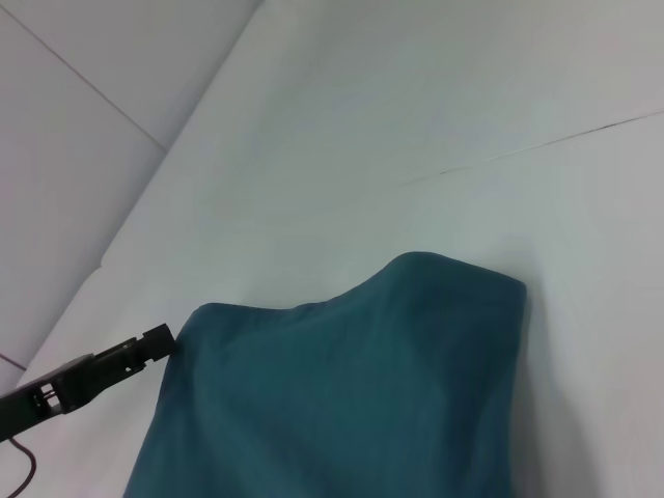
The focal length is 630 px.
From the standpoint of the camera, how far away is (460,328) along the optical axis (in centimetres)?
34.2

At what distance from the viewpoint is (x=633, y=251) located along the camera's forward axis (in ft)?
1.034

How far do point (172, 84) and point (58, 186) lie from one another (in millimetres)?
257

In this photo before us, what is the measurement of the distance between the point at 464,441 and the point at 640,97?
0.756 feet

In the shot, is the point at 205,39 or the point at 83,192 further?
the point at 205,39

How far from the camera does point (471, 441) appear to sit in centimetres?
30.0

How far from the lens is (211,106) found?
975mm

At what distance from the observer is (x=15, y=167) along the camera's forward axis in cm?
83.9

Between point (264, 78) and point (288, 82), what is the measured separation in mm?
96

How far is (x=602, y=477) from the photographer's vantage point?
0.854 ft

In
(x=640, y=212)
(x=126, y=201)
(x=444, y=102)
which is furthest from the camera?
(x=126, y=201)

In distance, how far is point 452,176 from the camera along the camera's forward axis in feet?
1.483

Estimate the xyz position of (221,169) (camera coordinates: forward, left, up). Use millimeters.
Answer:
(781, 145, 102)

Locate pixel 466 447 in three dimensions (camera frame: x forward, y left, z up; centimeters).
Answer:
(29.9, -6.1, -9.3)

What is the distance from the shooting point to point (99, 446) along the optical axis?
1.831ft

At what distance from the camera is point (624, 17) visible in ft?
1.421

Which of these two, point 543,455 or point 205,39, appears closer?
point 543,455

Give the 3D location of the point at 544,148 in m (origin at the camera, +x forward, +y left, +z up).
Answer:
(0.405, -0.132, 0.066)

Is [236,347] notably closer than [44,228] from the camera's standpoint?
Yes

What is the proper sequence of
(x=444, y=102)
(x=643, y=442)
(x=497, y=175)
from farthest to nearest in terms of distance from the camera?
(x=444, y=102) → (x=497, y=175) → (x=643, y=442)

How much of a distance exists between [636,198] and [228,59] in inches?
34.26

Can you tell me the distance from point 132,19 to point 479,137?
0.716 meters

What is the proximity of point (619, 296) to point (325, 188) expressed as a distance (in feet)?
1.023
